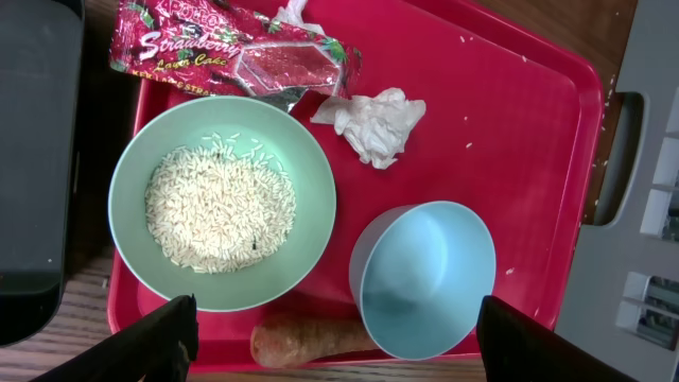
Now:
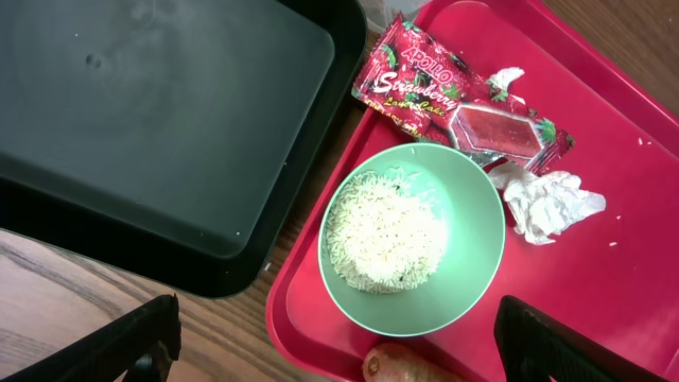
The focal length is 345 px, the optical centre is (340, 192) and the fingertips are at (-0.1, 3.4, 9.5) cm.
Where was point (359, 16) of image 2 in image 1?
out of view
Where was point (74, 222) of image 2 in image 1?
out of view
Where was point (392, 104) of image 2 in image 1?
[164, 67]
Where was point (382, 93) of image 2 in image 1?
[149, 59]
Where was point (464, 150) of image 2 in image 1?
[260, 94]
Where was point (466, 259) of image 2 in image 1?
[312, 207]
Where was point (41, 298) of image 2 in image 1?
out of view
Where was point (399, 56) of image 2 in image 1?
[154, 12]
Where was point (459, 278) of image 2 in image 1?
[310, 228]
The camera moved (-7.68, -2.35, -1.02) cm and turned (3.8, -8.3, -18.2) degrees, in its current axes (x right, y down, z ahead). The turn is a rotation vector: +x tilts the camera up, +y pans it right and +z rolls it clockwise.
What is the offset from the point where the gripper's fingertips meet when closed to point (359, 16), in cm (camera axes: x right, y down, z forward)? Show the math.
Same point in image 1: out of view, so can't triangulate
Depth by eye ≈ 18.6 cm
Right of the camera = (x - centre x) × depth / focal length = (359 - 340) × 18.6 / 345 = 1.0 cm
Down from the camera = (y - centre y) × depth / focal length = (16 - 192) × 18.6 / 345 = -9.5 cm
Offset = (right, down, depth) - fingertips = (1.0, -9.5, 18.6) - (-0.1, 3.4, 9.5) = (1.1, -12.9, 9.1) cm
Would closing now pinch that exact spot? no
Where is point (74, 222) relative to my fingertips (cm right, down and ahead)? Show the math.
Same point in image 1: out of view, so can't triangulate
Depth by eye ≈ 19.5 cm
Right of the camera ≈ -15.2 cm
Down from the camera ≈ 1.7 cm
Offset = (right, down, depth) - fingertips = (-15.2, 1.7, 19.5) - (-0.1, 3.4, 9.5) = (-15.1, -1.7, 10.0) cm
Would closing now pinch that exact spot? no
